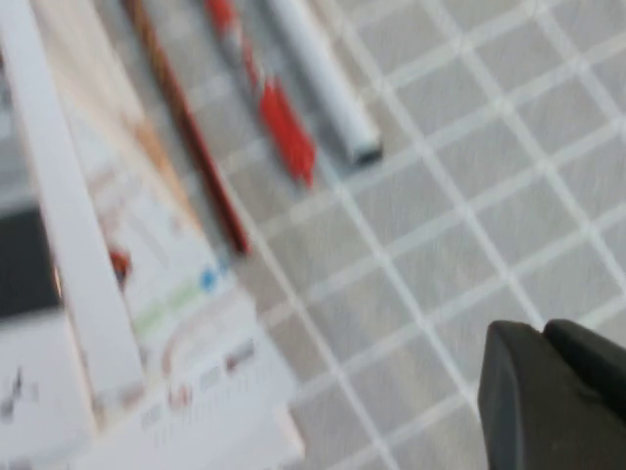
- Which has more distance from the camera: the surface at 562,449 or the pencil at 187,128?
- The pencil at 187,128
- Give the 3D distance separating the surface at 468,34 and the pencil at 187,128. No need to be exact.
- 15 cm
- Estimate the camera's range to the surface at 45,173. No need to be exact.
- 24 cm
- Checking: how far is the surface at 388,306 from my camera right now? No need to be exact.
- 28 cm
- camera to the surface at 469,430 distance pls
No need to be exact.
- 27 cm
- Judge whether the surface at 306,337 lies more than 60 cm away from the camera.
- No
